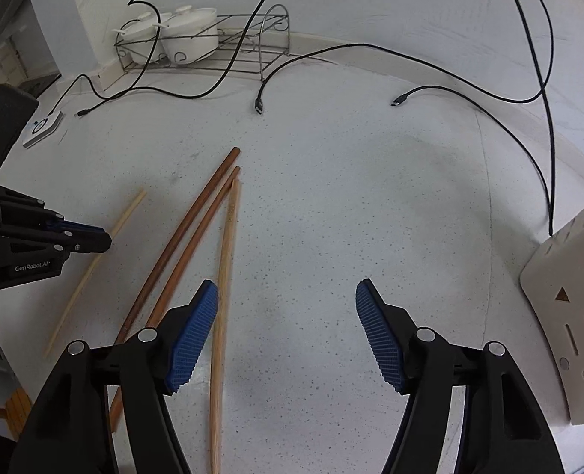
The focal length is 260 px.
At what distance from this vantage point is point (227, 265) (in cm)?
18.2

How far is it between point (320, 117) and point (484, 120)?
0.804 ft

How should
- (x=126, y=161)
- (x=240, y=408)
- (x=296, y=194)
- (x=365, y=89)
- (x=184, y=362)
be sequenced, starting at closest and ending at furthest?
(x=184, y=362)
(x=240, y=408)
(x=296, y=194)
(x=126, y=161)
(x=365, y=89)

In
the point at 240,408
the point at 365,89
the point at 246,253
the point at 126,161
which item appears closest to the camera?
the point at 240,408

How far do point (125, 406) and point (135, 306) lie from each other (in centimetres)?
14.2

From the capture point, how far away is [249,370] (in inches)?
6.00

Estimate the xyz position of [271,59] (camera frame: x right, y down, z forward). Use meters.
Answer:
(-0.029, -0.261, 0.325)

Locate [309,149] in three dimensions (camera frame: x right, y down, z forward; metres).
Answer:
(0.017, -0.082, 0.238)

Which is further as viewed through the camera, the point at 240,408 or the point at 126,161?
the point at 126,161

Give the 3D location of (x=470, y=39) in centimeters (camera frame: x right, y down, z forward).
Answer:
(23.7, -25.1, 20.8)

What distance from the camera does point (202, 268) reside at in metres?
0.185

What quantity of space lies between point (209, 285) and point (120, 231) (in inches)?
6.01

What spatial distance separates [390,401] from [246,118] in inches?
11.46

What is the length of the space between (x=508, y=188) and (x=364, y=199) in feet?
0.604

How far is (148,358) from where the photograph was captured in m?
0.064

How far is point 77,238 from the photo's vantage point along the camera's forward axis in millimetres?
145

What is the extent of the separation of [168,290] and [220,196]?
8.8 centimetres

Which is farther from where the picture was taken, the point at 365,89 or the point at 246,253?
the point at 365,89

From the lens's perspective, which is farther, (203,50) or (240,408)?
(203,50)

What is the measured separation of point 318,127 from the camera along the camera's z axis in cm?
25.3

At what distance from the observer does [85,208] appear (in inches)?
8.38

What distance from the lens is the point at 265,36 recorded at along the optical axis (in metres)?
0.321

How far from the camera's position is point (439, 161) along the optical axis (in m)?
0.231
